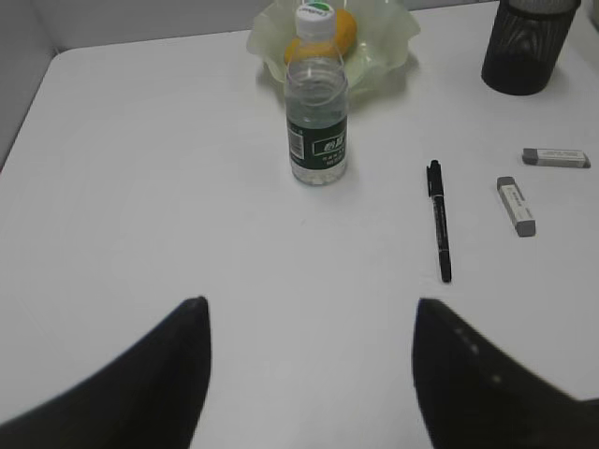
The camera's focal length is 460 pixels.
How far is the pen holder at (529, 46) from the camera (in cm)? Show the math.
True size ≈ 7.6 cm
Edges: (491, 31), (559, 52)
Apparent size = √((559 − 491)² + (52 − 31)²) = 71 px
Depth = focal length × true size / apparent size = 460 × 7.6 / 71 = 49.2 cm
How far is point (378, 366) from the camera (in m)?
0.352
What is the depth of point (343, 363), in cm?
35.5
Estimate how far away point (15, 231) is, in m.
0.461
